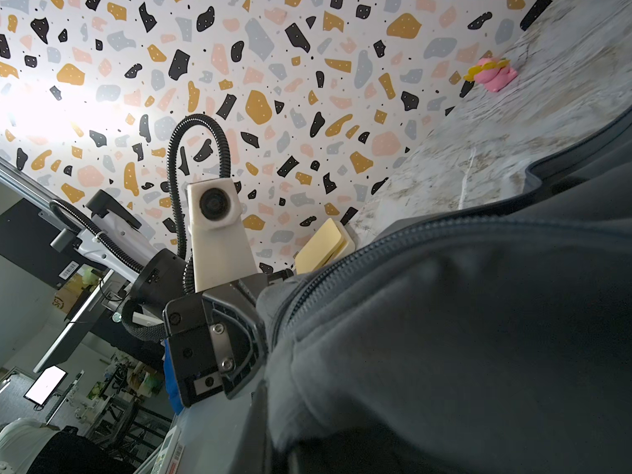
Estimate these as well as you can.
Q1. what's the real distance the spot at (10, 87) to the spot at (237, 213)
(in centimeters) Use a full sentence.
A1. As the crow flies, the spot at (10, 87) to the spot at (237, 213) is 76.0 centimeters.

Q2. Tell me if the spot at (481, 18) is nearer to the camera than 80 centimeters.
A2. yes

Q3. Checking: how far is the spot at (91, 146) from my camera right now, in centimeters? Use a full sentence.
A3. The spot at (91, 146) appears at a camera distance of 58.9 centimeters.

